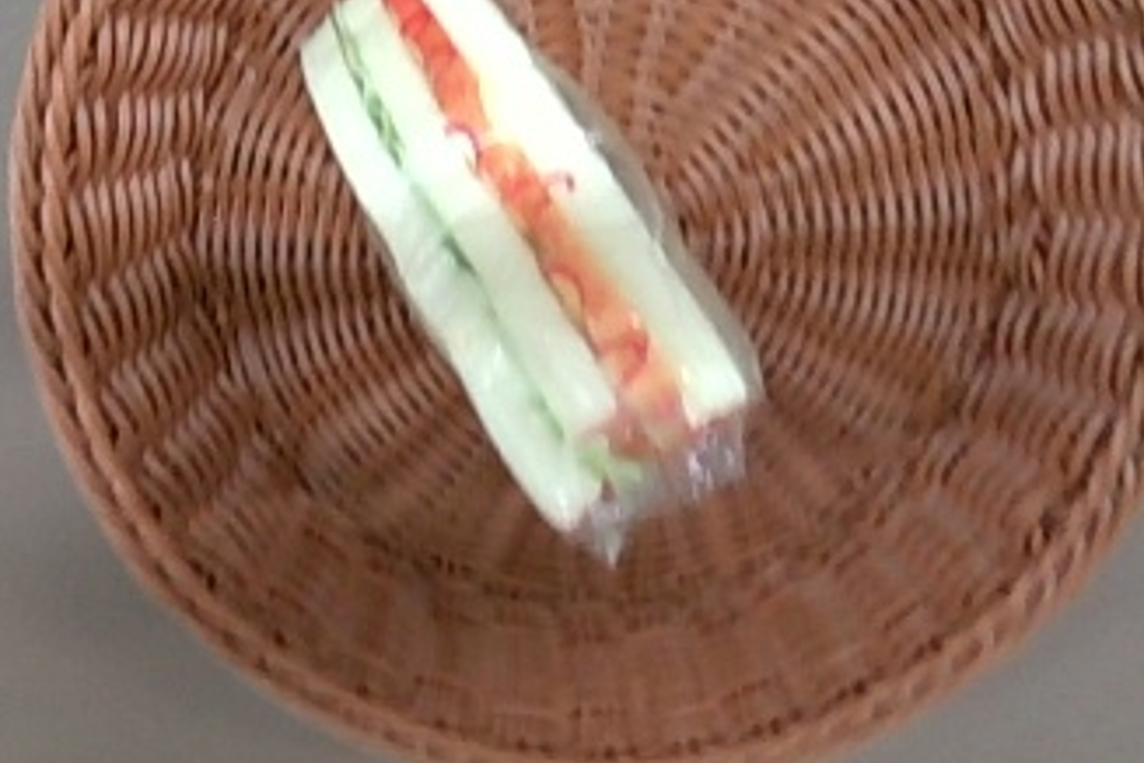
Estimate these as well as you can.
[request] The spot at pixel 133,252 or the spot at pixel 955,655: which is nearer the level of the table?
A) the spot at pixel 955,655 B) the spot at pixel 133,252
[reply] B
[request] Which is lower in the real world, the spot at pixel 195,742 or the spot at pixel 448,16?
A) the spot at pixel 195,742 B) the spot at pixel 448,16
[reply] A
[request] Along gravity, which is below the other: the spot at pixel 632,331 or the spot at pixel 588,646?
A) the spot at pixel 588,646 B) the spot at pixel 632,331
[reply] A
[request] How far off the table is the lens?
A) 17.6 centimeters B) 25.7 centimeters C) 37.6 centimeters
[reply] C
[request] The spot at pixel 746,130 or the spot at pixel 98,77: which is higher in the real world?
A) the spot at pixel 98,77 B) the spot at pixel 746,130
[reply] A
